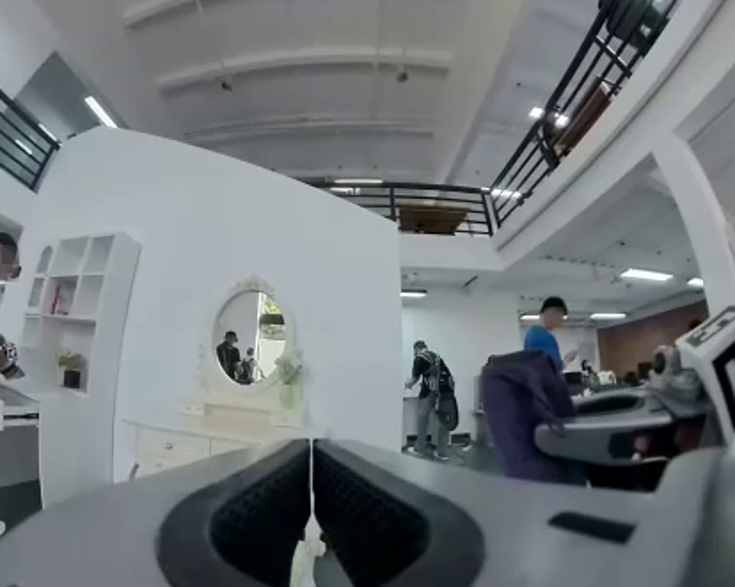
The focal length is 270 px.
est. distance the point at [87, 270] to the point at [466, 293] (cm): 508
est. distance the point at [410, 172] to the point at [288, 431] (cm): 673
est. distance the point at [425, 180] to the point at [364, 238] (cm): 573
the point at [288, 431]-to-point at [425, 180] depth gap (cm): 546
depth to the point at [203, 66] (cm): 360
